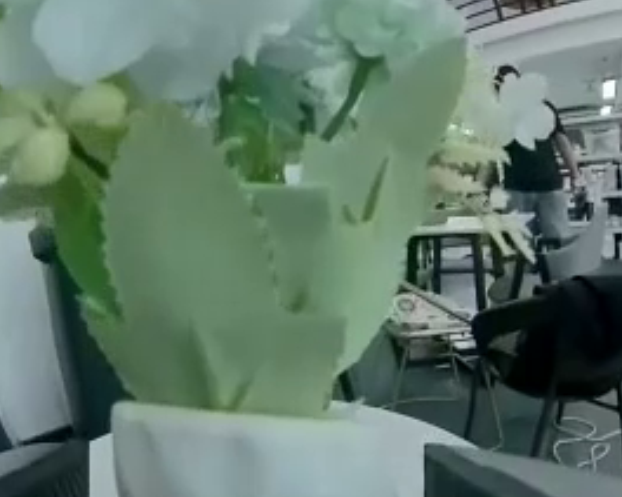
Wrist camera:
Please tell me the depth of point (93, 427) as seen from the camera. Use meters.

0.781 m.

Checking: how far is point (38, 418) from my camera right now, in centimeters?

112.5 cm.

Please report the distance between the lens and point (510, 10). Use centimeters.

391.1 cm.

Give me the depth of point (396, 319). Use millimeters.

1228 mm.

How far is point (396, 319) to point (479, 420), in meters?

0.515 m.

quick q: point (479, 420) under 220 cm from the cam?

Yep.

